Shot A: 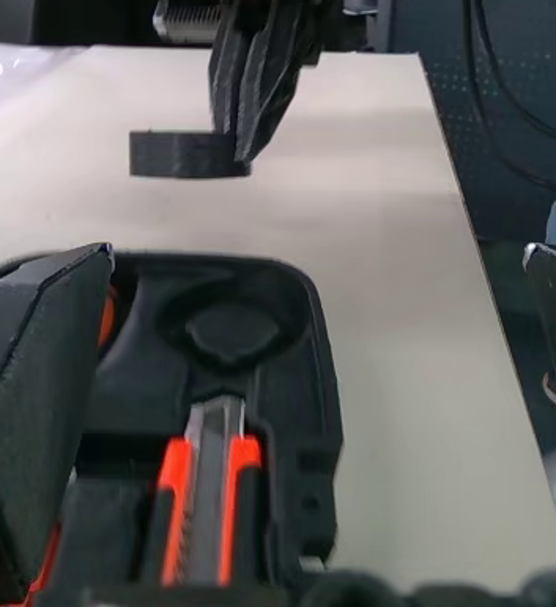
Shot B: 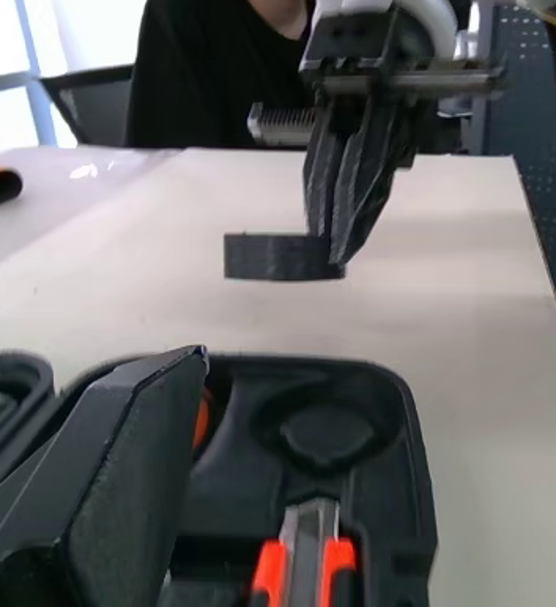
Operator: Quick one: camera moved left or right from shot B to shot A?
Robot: right
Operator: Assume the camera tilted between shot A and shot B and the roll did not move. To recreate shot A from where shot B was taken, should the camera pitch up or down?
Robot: down
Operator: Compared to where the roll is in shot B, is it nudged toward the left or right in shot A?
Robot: left
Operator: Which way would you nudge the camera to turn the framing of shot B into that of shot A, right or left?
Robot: right
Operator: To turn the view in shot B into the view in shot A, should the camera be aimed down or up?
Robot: down
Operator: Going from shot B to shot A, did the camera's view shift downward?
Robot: yes
